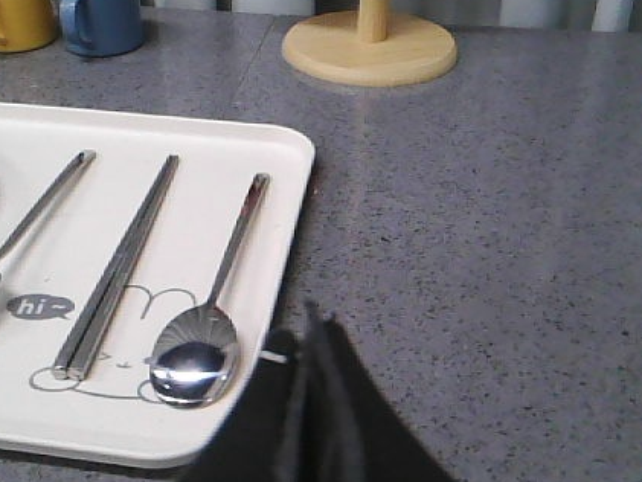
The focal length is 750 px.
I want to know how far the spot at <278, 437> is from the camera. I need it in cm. 8.4 cm.
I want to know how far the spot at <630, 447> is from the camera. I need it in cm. 30.7 cm.
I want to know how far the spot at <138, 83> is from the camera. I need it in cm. 57.2 cm.
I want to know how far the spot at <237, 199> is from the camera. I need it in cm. 44.0 cm.
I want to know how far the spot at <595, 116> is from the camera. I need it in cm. 54.3 cm.
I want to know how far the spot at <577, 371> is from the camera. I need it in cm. 33.9 cm.
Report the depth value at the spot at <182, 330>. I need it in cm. 33.4 cm.
